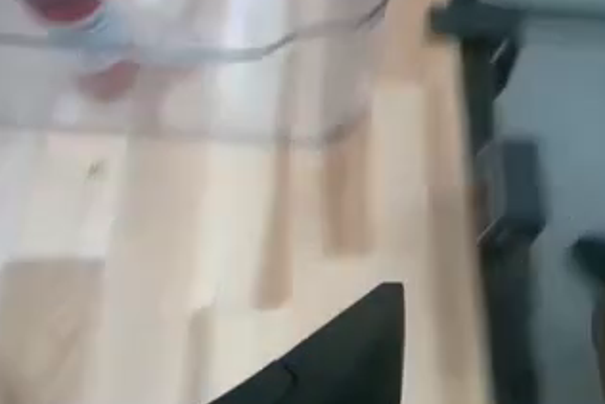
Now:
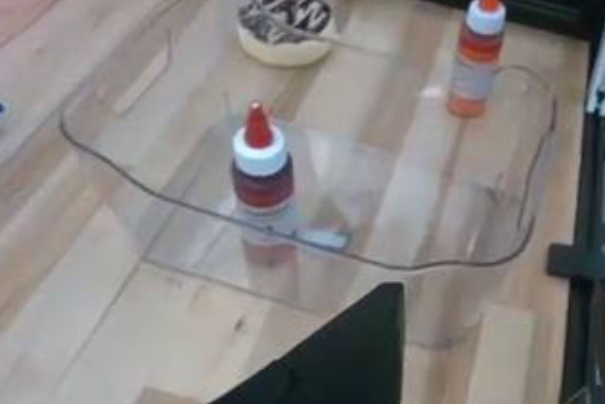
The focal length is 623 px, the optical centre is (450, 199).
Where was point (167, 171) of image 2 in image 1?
out of view
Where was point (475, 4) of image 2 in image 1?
out of view
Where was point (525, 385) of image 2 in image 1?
[428, 159]
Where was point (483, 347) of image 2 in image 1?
[376, 130]
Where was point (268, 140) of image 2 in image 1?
out of view
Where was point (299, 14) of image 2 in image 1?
out of view
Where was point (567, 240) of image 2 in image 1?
out of view
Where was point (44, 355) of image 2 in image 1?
out of view
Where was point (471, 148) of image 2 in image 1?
out of view
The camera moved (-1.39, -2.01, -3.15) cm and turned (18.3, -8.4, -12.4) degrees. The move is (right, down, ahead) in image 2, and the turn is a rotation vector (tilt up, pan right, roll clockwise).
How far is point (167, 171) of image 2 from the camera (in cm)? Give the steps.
Same point in image 1: out of view, so can't triangulate
Depth by eye ≈ 44.1 cm
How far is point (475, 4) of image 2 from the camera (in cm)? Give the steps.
Same point in image 1: out of view, so can't triangulate
Depth by eye ≈ 46.7 cm
